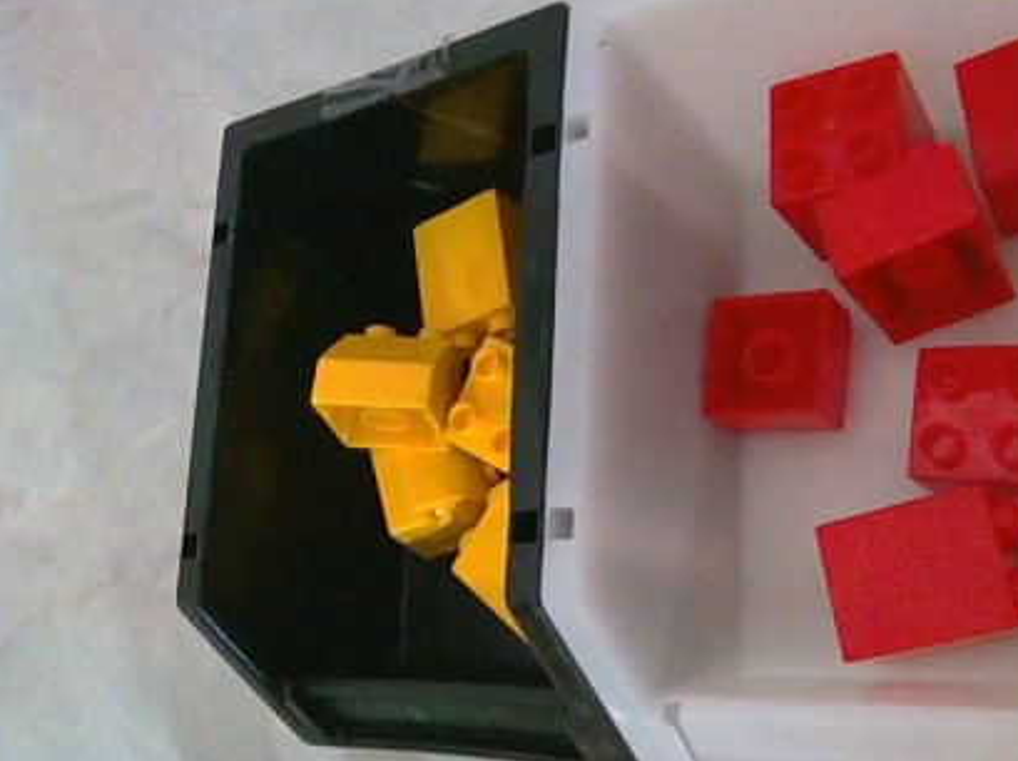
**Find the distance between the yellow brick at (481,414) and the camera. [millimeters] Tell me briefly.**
267 millimeters from the camera.

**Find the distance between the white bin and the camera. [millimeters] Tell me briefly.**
237 millimeters from the camera.

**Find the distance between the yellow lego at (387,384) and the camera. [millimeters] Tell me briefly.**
258 millimeters from the camera.

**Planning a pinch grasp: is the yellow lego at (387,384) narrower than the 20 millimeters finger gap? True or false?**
False

